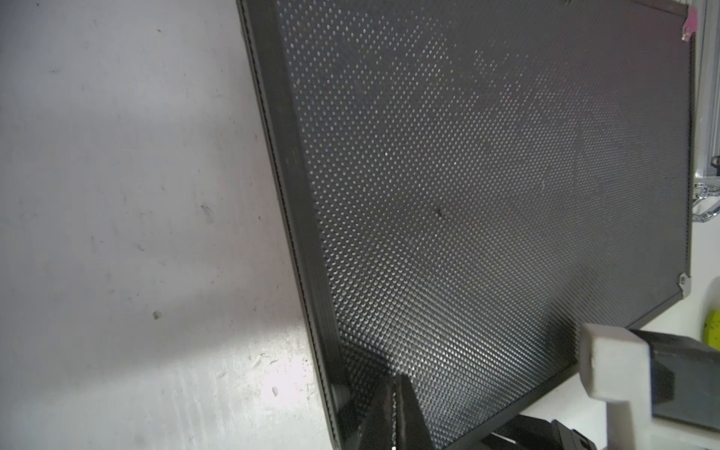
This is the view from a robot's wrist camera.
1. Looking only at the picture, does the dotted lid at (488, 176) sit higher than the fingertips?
Yes
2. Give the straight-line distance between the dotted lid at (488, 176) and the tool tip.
Around 9.9cm
